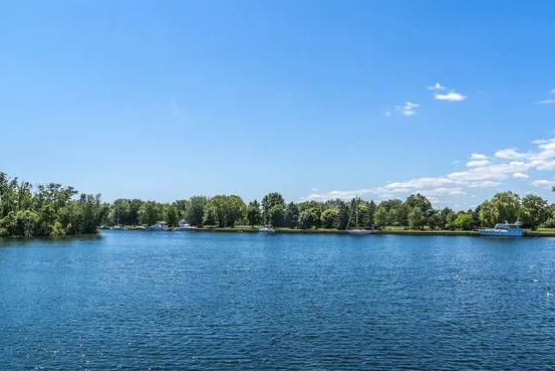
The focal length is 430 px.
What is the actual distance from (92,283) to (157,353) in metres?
28.8

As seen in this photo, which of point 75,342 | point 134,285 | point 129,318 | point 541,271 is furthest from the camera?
point 541,271

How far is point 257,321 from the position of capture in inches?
1286

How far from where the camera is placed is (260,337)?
93.8ft

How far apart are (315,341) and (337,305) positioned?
11.3 meters

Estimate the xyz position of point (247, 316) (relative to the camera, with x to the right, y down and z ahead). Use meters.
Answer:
(-2.39, 10.39, 34.21)

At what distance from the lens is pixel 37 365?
23.1 metres

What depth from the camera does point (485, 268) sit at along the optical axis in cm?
6846

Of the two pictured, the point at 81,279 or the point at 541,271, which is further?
the point at 541,271

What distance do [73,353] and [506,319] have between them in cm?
3173

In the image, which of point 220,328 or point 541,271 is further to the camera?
point 541,271

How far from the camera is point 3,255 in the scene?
252 ft

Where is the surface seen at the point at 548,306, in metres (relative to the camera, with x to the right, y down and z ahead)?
(25.09, 11.17, 39.71)

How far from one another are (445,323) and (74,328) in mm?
27200

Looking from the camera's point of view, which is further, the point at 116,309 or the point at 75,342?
the point at 116,309

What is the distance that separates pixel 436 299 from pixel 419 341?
50.9ft

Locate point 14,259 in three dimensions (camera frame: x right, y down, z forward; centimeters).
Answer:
(-4328, 1225, 7085)

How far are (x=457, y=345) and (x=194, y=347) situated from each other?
653 inches

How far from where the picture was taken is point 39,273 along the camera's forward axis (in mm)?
55572

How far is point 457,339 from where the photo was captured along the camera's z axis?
28.7m

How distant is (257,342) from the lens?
27.5m

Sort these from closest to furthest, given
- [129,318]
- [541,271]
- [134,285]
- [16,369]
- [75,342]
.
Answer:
[16,369] → [75,342] → [129,318] → [134,285] → [541,271]

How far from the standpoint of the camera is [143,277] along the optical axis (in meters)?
55.1
